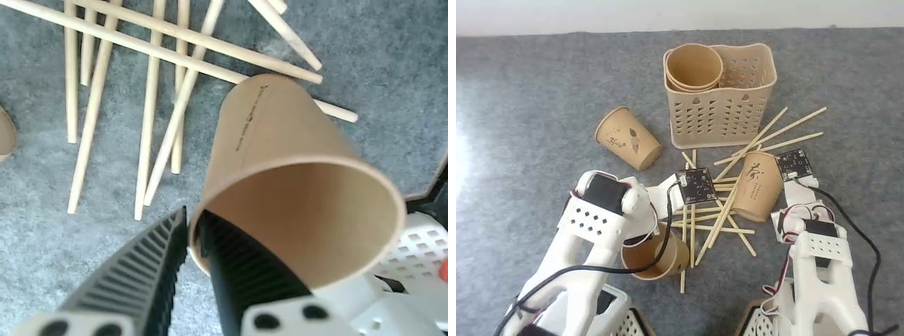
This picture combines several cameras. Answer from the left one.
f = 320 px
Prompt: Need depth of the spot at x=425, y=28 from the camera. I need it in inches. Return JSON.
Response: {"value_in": 6.5}

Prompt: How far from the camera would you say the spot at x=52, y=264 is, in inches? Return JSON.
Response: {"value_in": 9.5}

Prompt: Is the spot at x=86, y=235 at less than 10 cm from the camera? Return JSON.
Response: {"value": false}

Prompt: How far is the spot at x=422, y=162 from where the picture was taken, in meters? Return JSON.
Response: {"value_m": 0.198}

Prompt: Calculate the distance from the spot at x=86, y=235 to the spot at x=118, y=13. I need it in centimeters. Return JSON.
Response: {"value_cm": 15.0}

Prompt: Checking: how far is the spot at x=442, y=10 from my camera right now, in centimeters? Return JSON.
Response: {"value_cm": 16.2}

